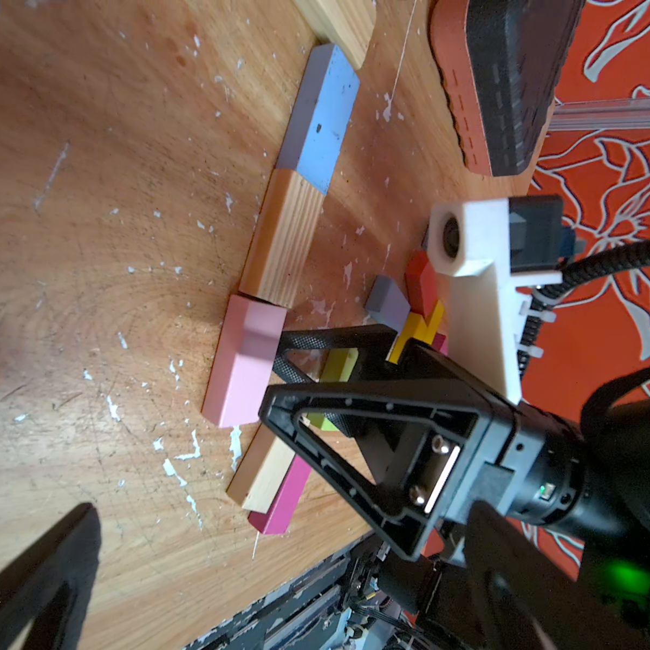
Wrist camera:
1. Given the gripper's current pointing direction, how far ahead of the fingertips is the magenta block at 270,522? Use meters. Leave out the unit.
0.088
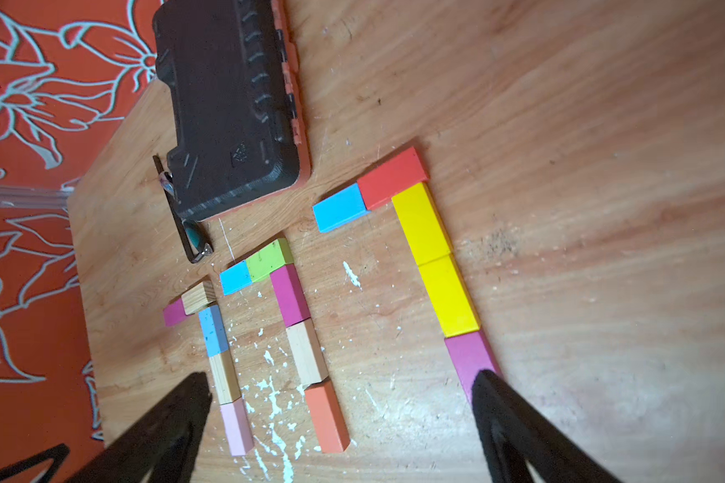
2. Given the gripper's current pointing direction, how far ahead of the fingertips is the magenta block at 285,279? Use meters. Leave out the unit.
0.200
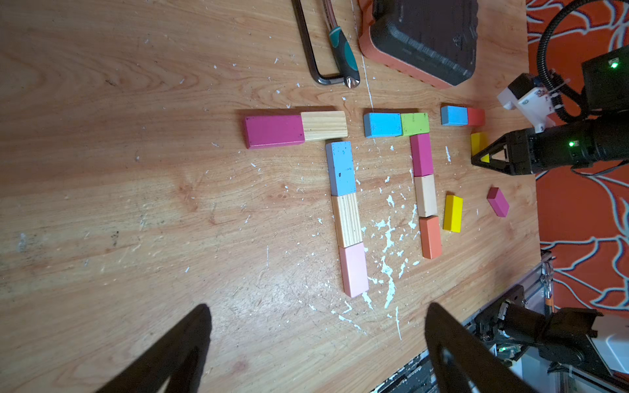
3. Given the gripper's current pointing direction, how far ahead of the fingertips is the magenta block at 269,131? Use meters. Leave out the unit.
0.162
